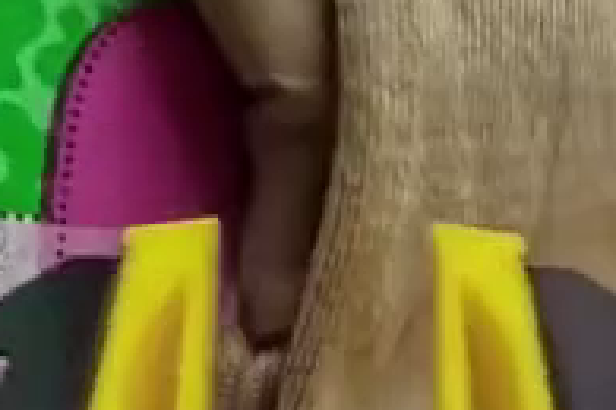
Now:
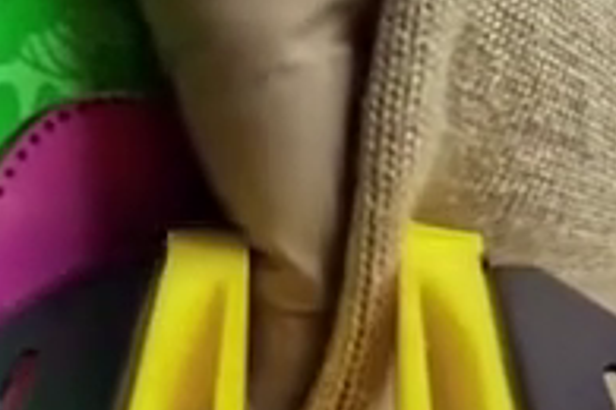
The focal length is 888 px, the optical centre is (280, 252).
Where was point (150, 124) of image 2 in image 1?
[181, 16]
